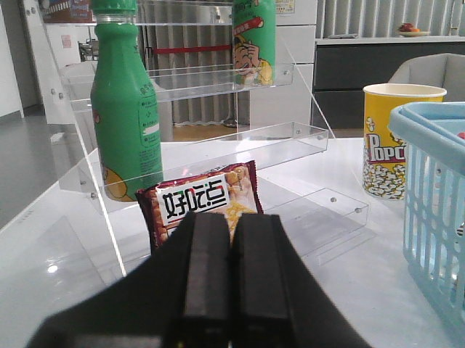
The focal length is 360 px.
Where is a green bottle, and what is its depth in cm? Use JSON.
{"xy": [124, 108], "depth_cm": 35.0}
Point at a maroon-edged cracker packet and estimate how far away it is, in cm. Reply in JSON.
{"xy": [207, 206], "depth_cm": 37.5}
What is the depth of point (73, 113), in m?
0.381
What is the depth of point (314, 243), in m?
0.478
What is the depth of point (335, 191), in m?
0.626
